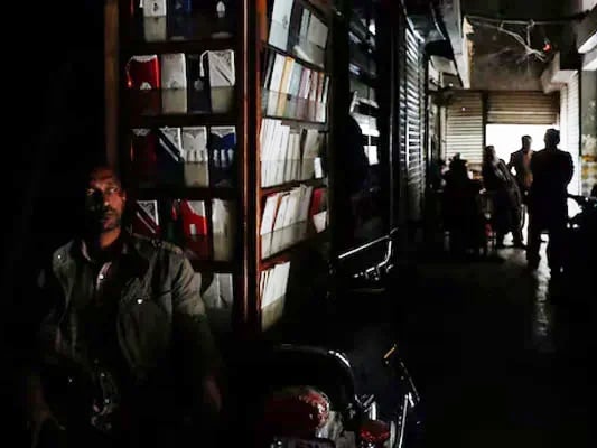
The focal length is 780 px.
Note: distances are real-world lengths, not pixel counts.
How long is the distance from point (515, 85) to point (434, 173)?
803cm

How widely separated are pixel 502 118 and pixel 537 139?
153 centimetres

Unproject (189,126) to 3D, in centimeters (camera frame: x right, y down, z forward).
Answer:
(-59, -53, 421)

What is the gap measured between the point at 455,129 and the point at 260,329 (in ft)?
70.7

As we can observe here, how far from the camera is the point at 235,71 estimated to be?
13.3ft

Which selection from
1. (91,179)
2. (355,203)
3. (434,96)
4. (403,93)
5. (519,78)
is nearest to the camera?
(91,179)

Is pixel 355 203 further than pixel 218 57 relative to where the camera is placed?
Yes

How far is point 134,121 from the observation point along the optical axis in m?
4.29

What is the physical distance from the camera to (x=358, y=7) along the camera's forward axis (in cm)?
773

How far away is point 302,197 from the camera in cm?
513

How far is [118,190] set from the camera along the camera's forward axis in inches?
146

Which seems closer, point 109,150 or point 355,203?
point 109,150

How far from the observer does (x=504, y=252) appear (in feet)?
49.4

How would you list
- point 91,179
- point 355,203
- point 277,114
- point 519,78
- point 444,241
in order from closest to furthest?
point 91,179
point 277,114
point 355,203
point 444,241
point 519,78

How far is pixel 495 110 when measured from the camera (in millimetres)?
24676

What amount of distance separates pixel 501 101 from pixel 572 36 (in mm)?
8644

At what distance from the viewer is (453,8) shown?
10.6 meters

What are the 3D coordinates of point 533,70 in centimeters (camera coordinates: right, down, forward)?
(721, -472, 2386)

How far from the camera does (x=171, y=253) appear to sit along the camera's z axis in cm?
368

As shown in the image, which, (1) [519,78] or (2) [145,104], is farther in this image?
(1) [519,78]

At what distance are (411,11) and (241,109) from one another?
650 centimetres

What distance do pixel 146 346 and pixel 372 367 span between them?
1167 millimetres

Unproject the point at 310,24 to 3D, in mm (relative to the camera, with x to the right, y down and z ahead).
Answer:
(82, -1333, 5188)
